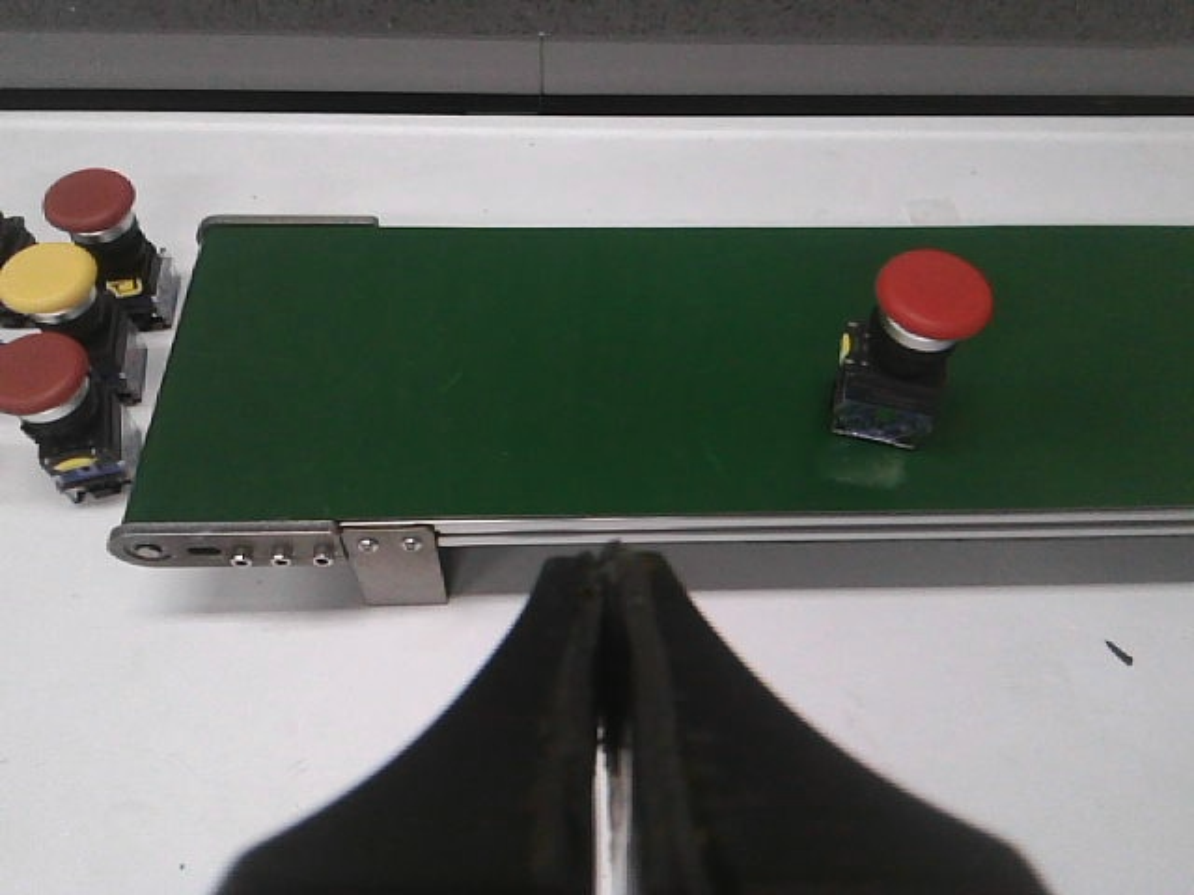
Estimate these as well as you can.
To fit around the red button @ [935, 293], the fingers should spread 1.5in.
Measured from the camera, the yellow button @ [47, 278] is 14.9in away.
Between the green conveyor belt and the red button @ [935, 293], the more distant from the lens is the green conveyor belt.
